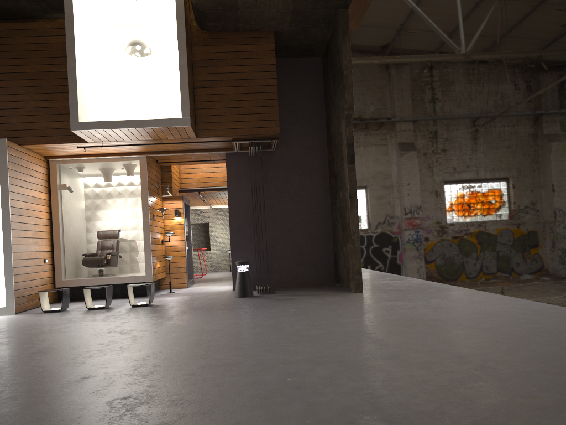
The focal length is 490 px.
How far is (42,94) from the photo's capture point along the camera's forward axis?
29.9ft

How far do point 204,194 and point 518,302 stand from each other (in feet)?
31.3

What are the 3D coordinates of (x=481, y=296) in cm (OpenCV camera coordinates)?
(300, 89, 738)

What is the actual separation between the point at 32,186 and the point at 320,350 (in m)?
7.62

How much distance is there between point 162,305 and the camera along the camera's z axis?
8.70 metres

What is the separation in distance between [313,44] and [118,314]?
6.63 metres

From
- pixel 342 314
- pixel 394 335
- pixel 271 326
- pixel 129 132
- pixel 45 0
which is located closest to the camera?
pixel 394 335

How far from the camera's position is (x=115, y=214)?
1205 cm

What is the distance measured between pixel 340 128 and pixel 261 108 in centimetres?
156

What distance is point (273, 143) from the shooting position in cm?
986

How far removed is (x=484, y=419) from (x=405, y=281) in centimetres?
829

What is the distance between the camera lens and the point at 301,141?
10.9m

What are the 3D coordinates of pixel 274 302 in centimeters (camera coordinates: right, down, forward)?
(-14, 108, 806)

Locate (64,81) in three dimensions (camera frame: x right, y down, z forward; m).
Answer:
(-4.08, -2.91, 9.15)

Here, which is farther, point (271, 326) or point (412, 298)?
point (412, 298)

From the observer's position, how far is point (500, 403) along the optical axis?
2.72m

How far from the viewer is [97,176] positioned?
1201 centimetres

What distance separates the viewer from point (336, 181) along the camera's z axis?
9.98 meters

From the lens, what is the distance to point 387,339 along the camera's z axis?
15.2 feet

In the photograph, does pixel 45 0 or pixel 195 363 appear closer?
pixel 195 363

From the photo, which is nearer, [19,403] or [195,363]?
[19,403]

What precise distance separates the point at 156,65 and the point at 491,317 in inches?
317

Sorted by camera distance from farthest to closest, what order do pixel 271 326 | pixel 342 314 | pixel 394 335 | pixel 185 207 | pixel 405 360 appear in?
pixel 185 207 > pixel 342 314 > pixel 271 326 > pixel 394 335 > pixel 405 360
